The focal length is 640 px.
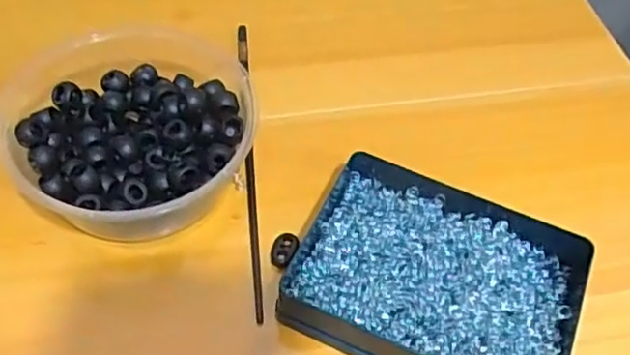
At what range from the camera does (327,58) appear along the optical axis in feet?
1.585

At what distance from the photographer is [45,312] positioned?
13.79 inches

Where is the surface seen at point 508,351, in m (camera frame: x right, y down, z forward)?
(0.098, 0.088, 0.324)

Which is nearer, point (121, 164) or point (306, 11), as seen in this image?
point (121, 164)

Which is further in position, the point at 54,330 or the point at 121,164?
the point at 121,164

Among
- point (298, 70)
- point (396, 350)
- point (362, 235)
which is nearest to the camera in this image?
point (396, 350)

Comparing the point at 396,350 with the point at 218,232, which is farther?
the point at 218,232

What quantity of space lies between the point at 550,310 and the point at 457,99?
0.173m

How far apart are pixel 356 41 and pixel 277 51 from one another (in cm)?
6.4

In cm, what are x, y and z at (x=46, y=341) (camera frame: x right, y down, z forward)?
(-14.1, 8.6, 33.5)

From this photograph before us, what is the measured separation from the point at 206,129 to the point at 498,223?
0.179m

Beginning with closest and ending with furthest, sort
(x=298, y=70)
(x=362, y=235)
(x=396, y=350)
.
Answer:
(x=396, y=350)
(x=362, y=235)
(x=298, y=70)

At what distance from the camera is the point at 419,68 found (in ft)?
1.583

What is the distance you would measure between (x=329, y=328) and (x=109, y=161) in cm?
16.1

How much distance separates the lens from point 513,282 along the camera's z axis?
13.77 inches

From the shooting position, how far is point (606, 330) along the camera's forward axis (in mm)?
354

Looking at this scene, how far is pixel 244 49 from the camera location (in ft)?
1.554

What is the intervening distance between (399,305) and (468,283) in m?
0.040

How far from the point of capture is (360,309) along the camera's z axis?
13.32 inches

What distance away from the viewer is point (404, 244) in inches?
14.34

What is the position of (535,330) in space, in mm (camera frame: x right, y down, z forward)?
(114, 79, 332)

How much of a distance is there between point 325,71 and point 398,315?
20.9cm

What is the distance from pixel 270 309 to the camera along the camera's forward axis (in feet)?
1.153
